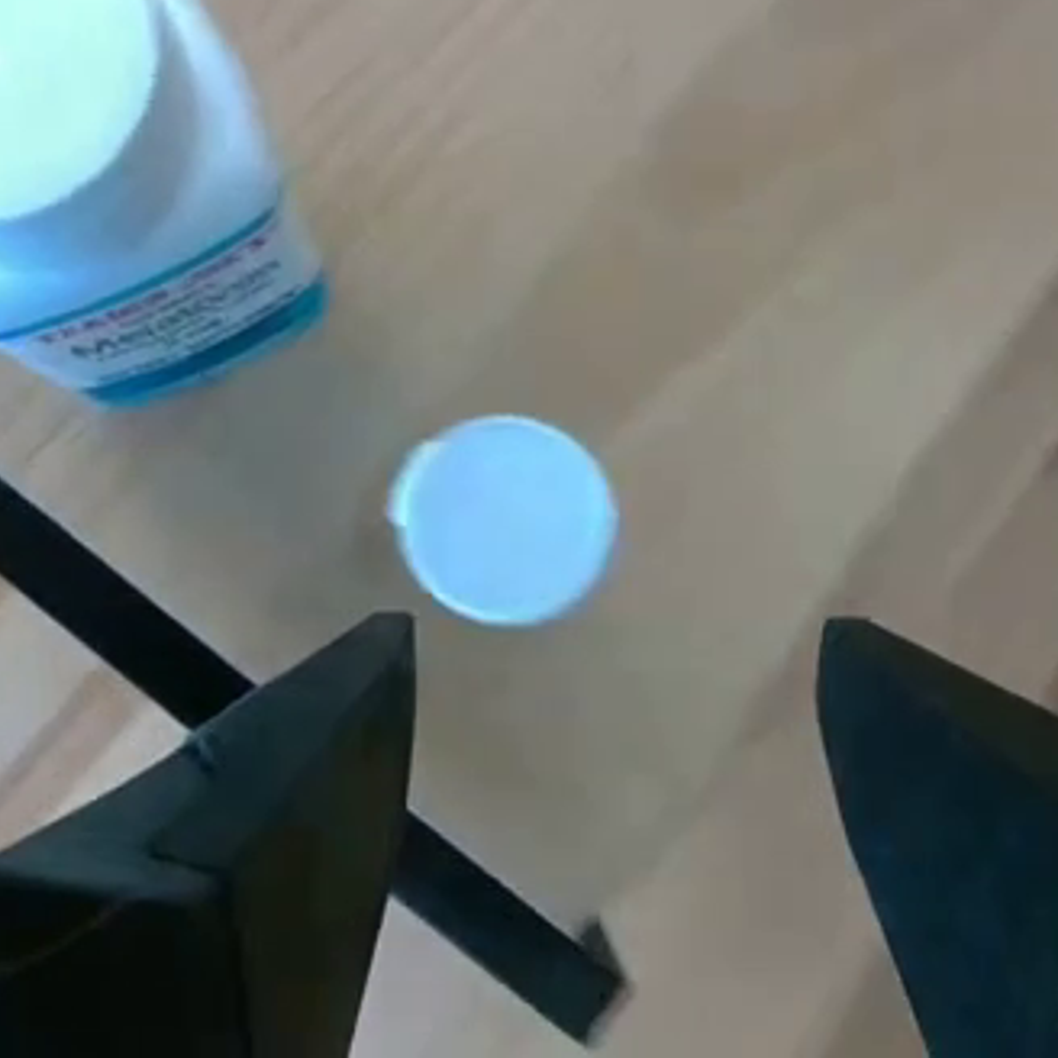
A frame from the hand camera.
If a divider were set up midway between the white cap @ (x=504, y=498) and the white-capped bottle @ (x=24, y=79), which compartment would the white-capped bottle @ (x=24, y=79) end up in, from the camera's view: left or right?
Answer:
left
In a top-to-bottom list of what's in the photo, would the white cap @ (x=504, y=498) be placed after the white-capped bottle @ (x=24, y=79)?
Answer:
yes
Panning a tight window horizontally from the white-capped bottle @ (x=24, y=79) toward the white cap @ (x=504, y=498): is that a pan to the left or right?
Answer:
right
